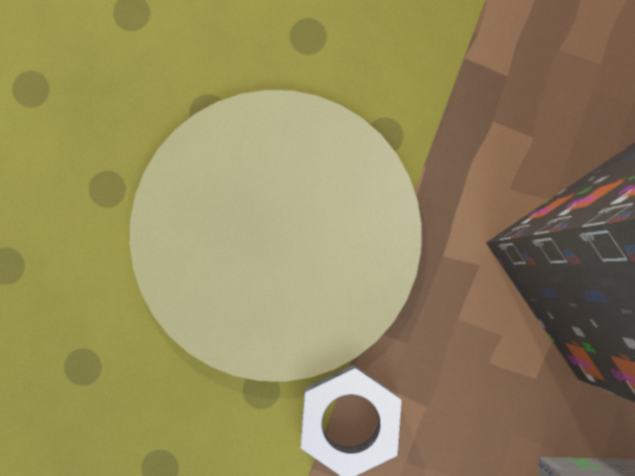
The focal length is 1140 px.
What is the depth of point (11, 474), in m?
0.398
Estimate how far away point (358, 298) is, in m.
0.397
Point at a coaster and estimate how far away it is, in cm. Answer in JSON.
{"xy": [275, 235], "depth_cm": 39.7}
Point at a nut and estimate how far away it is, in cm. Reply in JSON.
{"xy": [368, 449], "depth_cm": 38.2}
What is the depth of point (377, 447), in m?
0.382
